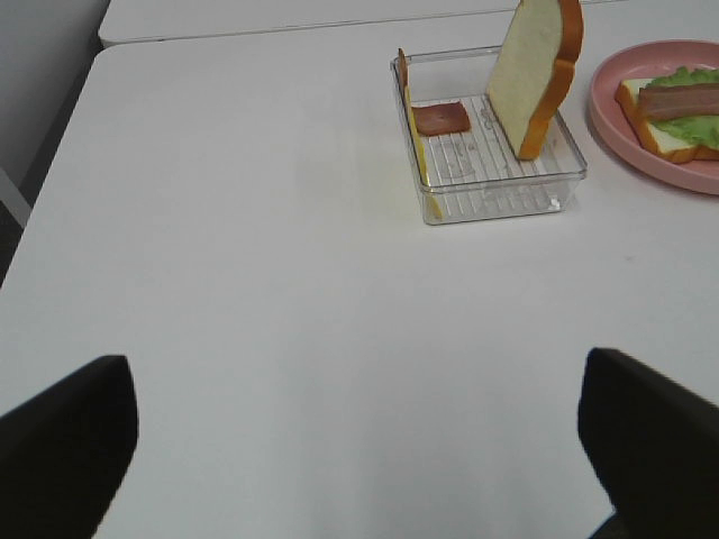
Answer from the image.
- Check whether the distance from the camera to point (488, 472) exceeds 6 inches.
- yep
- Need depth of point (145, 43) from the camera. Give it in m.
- Estimated at 0.680 meters.
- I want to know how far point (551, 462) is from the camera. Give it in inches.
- I'd estimate 13.4 inches.
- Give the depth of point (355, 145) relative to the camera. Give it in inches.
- It's roughly 21.4 inches from the lens.
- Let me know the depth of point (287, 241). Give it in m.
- Estimated at 0.467 meters.
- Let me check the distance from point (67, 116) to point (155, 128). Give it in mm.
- 200 millimeters or so.
